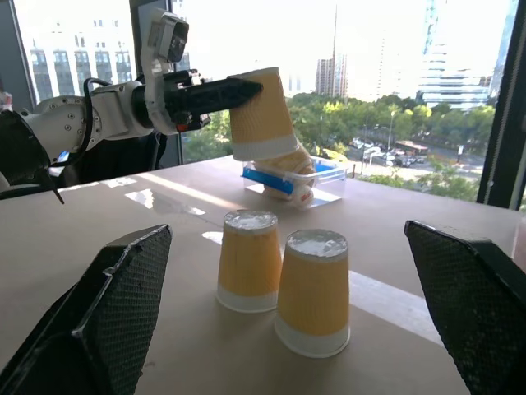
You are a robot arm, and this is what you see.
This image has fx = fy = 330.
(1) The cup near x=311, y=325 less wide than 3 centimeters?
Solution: Nope.
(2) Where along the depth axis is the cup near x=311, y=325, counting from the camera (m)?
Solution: 0.260
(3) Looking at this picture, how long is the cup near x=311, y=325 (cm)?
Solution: 10.2
